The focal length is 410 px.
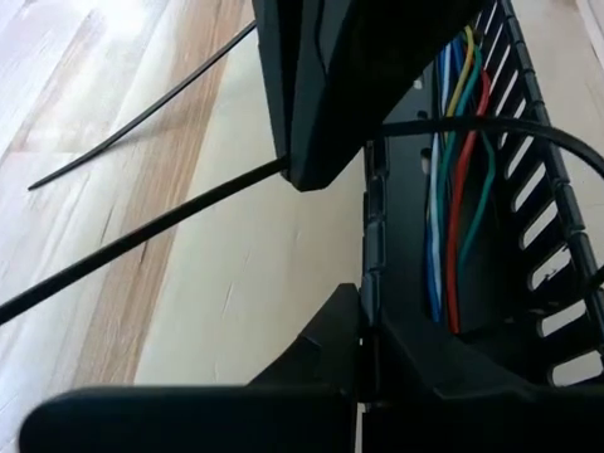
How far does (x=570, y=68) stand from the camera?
0.641 feet

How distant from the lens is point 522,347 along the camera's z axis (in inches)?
5.00

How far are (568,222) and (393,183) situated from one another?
0.065 metres

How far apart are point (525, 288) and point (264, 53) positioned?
0.111 meters

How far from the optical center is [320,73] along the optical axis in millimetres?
91

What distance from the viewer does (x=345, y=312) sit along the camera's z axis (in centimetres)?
8.4

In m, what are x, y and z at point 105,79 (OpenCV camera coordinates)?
(-0.104, -0.077, 0.220)

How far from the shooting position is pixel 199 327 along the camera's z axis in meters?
0.147

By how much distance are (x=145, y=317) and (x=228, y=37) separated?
0.527ft

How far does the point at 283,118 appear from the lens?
11.1 centimetres

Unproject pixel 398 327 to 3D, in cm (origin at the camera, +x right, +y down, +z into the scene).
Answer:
(1.9, 1.9, 7.7)

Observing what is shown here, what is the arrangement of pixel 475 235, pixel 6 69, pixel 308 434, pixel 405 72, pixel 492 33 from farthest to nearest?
pixel 6 69
pixel 492 33
pixel 475 235
pixel 405 72
pixel 308 434

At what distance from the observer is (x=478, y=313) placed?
5.25 inches

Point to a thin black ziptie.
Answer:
(110, 257)

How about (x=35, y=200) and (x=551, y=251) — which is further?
(x=35, y=200)

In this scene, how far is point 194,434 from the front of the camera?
1.40 inches

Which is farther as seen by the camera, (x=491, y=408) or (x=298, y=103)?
(x=298, y=103)

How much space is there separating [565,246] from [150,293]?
0.142m
